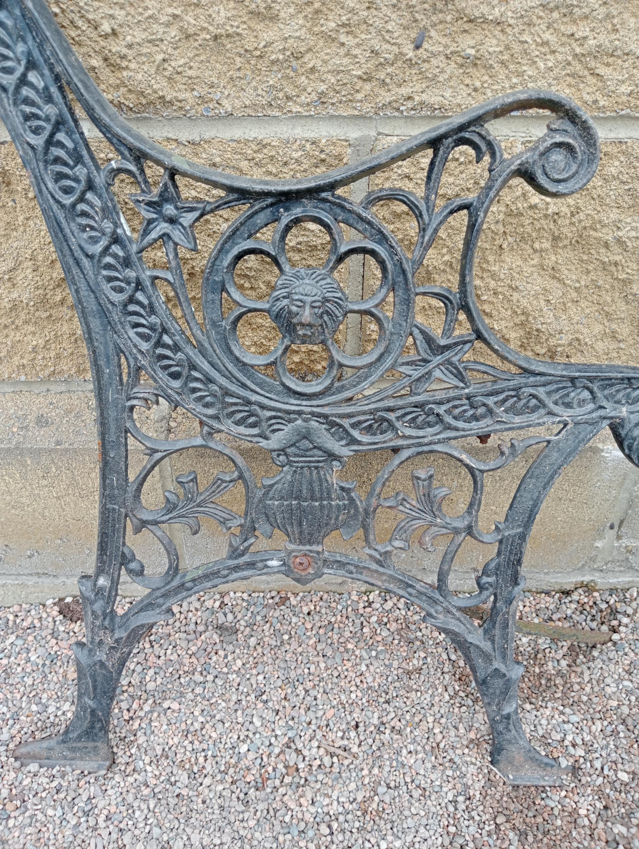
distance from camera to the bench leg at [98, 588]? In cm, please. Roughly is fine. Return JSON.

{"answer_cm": 76}

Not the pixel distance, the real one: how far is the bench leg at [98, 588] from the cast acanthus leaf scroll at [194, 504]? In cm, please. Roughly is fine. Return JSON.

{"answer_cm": 13}

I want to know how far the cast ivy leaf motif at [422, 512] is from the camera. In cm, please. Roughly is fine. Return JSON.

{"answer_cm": 74}

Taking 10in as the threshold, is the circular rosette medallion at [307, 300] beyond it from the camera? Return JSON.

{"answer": true}

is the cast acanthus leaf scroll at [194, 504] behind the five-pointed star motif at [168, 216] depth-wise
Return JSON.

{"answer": true}

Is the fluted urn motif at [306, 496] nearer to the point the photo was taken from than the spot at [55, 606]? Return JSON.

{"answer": true}

